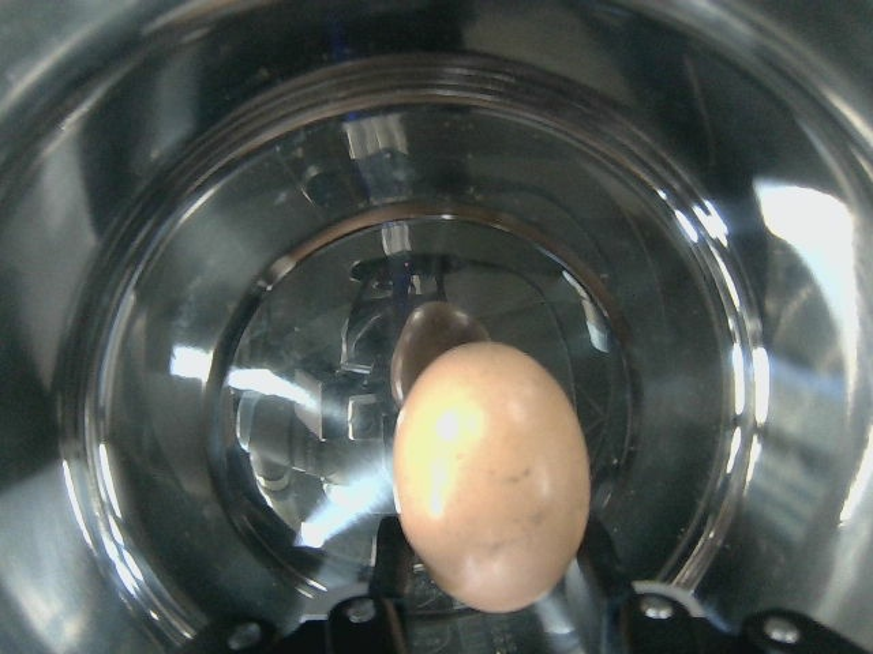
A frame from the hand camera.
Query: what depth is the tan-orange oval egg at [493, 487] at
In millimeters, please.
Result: 127 millimeters.
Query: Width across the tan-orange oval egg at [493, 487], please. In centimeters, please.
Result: Something like 4.4 centimeters.
